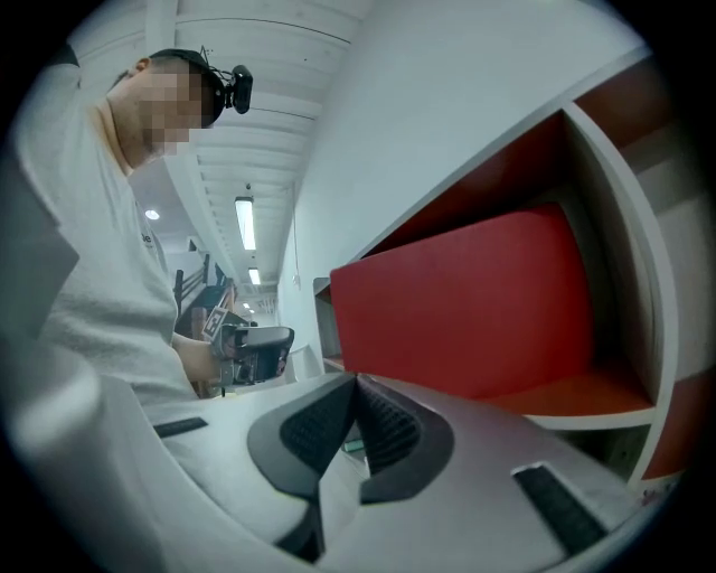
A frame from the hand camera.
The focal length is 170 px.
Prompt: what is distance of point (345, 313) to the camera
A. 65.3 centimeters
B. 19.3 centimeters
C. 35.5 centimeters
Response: B

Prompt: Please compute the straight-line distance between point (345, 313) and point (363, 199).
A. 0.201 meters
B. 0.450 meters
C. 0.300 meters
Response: B

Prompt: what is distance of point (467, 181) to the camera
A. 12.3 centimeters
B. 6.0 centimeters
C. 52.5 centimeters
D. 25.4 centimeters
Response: A

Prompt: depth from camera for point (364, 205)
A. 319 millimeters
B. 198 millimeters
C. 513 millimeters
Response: C

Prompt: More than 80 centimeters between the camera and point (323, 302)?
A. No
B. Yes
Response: A

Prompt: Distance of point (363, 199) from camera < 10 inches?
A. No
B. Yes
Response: A

